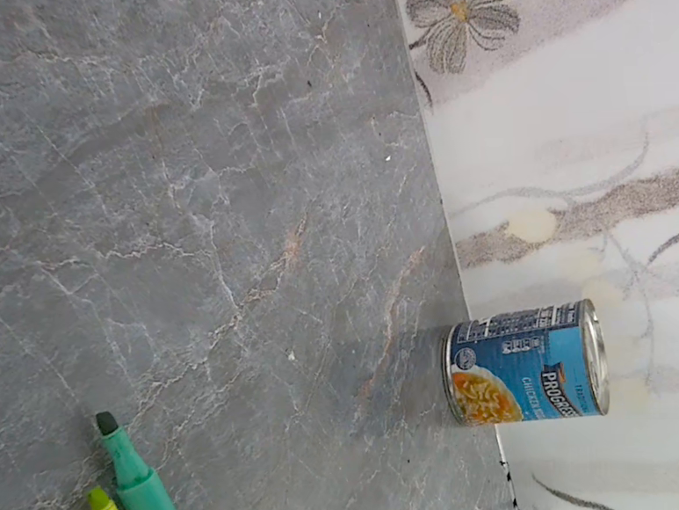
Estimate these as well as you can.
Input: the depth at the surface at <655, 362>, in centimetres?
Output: 57 cm
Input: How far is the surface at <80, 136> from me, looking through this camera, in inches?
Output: 9 in
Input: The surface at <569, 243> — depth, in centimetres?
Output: 59 cm
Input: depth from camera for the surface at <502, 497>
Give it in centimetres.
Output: 54 cm
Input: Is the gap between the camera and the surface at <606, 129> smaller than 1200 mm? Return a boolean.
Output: True
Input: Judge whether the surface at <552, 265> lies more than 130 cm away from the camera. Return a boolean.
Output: False
